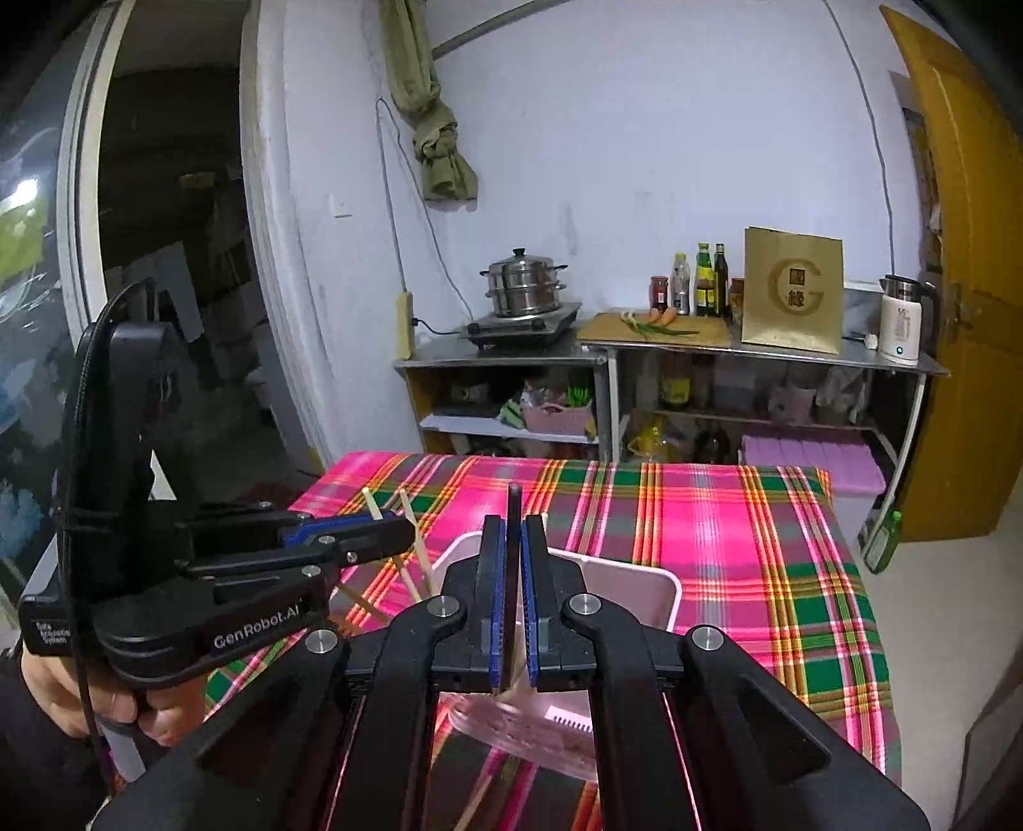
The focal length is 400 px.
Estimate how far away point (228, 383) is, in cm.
248.9
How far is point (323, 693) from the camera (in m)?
0.053
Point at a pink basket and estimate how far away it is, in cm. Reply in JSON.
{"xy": [555, 419], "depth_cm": 120.5}
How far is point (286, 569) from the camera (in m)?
0.111
